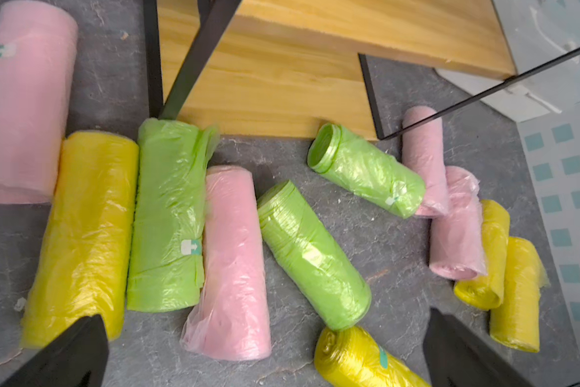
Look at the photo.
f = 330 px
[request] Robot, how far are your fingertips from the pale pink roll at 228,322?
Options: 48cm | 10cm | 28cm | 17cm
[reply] 17cm
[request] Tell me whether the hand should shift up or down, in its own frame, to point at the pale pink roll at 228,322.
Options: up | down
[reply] down
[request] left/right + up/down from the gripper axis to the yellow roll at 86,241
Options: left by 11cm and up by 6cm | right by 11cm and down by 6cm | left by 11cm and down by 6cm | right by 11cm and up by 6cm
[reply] left by 11cm and down by 6cm
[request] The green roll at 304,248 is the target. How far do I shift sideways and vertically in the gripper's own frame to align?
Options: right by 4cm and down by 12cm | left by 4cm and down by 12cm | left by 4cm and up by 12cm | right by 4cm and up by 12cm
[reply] right by 4cm and down by 12cm
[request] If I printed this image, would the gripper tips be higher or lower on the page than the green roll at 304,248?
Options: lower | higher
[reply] lower
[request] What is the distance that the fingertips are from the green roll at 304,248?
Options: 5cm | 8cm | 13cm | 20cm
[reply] 20cm
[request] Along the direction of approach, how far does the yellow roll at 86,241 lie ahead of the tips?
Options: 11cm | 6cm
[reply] 11cm
